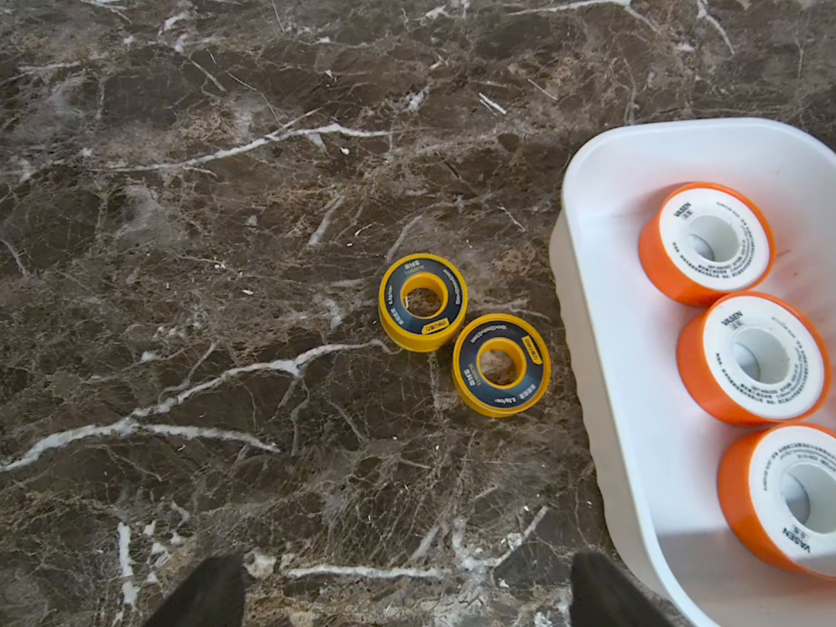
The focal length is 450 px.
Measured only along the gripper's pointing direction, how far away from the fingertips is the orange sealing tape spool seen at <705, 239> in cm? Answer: 21.4
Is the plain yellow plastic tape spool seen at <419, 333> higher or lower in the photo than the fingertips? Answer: higher
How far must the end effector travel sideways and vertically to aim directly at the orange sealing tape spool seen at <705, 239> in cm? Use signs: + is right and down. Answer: 19.1, -0.2
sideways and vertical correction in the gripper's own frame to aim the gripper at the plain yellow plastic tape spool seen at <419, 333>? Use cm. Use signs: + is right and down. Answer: 1.0, 3.9
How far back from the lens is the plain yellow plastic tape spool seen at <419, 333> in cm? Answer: 26.7
